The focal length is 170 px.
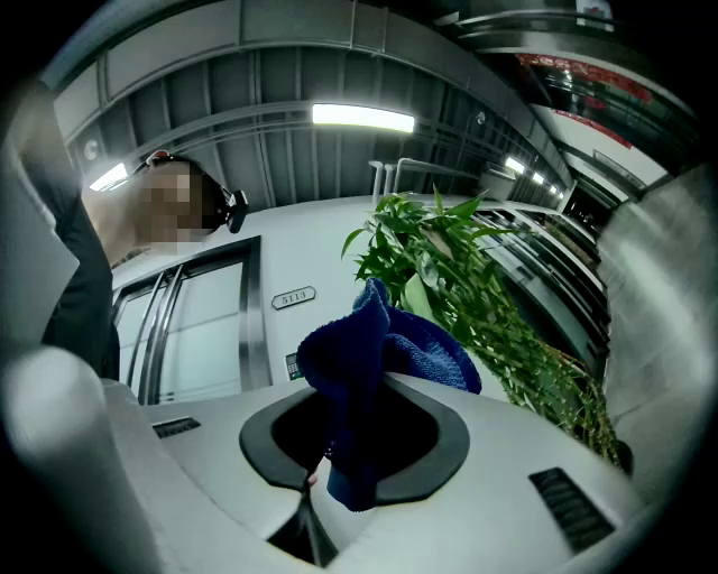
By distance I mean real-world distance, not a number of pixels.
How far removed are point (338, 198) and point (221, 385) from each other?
7.137 ft

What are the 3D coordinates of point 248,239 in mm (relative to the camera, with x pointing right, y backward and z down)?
(-974, -1304, -410)

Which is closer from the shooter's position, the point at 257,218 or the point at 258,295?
the point at 258,295

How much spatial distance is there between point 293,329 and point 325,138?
2.007 meters

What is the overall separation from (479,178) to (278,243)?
11.969 ft

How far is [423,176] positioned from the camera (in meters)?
2.285

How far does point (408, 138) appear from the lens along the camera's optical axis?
1.815m

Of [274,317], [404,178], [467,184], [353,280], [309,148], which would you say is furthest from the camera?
[467,184]

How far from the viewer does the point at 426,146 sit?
1969mm

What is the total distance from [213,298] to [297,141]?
69.15 inches

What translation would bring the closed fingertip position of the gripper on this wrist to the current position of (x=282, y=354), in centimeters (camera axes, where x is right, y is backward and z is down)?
(-35.8, -62.0, 27.2)

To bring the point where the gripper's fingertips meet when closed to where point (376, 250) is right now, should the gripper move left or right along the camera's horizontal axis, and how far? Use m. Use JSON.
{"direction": "right", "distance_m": 0.067}

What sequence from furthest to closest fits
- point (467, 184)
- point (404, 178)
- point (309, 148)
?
point (467, 184)
point (404, 178)
point (309, 148)

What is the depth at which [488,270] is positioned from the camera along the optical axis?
40.0 centimetres

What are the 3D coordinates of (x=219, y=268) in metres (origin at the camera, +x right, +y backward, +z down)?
(-1.170, -1.174, -0.147)

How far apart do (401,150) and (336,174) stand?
0.969m

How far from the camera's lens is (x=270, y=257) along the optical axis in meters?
1.200

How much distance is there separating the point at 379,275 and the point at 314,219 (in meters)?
1.331

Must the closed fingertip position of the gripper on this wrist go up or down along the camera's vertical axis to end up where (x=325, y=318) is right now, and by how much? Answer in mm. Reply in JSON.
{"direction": "down", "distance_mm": 120}

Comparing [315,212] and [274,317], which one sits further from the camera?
[315,212]

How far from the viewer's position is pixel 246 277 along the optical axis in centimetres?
109.3

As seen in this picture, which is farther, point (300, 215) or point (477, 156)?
point (477, 156)

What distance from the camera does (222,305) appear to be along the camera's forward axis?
94.4 cm

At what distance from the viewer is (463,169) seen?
8.062ft

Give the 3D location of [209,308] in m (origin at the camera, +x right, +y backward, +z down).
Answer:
(-1.016, -0.919, 0.154)

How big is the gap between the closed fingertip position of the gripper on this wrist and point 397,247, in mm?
555

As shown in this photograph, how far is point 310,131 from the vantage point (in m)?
1.415
